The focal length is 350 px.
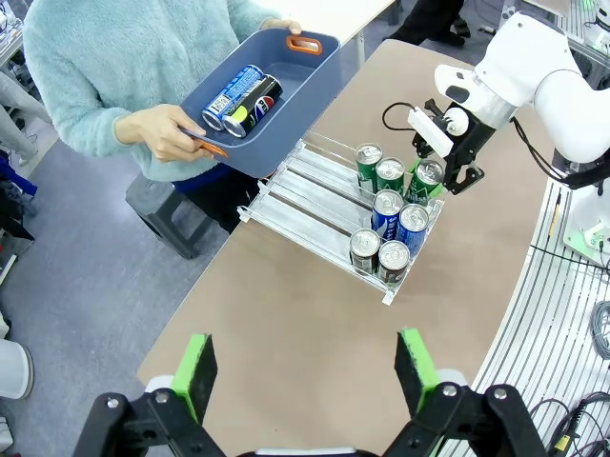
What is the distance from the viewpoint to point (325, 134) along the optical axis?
2.727ft

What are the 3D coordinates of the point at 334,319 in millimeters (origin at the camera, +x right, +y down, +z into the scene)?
(54, 171, 648)

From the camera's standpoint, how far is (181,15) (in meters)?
0.543

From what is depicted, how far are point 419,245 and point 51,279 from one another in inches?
92.38

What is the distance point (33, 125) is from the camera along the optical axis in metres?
2.781

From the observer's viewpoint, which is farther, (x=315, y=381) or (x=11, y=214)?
(x=11, y=214)

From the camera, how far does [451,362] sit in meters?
0.576

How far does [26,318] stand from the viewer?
177.6cm

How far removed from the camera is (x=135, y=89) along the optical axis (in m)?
0.565

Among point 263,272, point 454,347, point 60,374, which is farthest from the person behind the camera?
point 60,374

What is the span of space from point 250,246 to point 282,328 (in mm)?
196

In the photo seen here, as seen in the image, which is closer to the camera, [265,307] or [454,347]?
[454,347]

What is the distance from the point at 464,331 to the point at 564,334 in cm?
35.1

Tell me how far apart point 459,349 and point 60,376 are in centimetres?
215.3

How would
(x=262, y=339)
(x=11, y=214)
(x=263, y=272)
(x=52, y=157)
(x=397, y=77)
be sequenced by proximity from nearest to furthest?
1. (x=262, y=339)
2. (x=263, y=272)
3. (x=397, y=77)
4. (x=11, y=214)
5. (x=52, y=157)

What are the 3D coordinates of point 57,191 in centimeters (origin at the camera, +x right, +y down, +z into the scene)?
(-199.0, -31.6, 222.4)

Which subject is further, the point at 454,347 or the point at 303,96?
the point at 454,347

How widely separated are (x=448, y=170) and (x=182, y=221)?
1639mm

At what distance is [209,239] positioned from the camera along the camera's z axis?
1.803 meters

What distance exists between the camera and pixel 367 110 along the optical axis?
84.4cm

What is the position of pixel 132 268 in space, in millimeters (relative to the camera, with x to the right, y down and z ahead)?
(-1013, 220, 1810)

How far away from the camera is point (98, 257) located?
1884 mm

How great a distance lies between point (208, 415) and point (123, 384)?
1.290 metres
